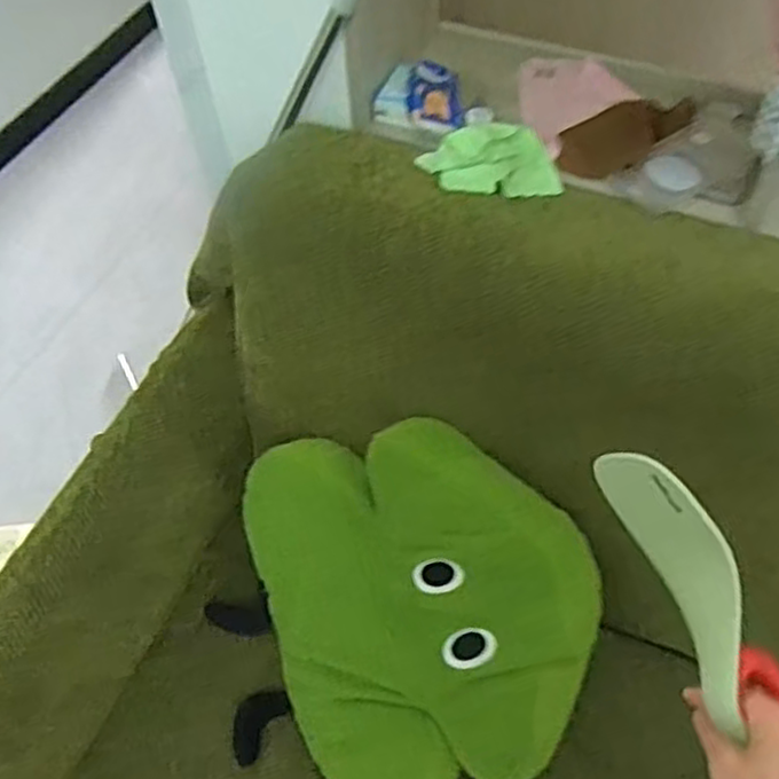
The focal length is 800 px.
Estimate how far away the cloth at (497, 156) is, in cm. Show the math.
Opposite edges: (414, 160), (561, 178)
Real size ~ 15.0 cm
Size in pixels = sqrt((561 - 414)**2 + (178 - 160)**2) = 148 px
Depth = focal length * real size / size in pixels = 800 * 15.0 / 148 = 81.1 cm
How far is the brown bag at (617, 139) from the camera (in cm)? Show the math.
Opposite edges: (558, 168), (692, 101)
Real size ~ 15.4 cm
Size in pixels = sqrt((692 - 558)**2 + (168 - 101)**2) = 150 px
Depth = focal length * real size / size in pixels = 800 * 15.4 / 150 = 82.1 cm
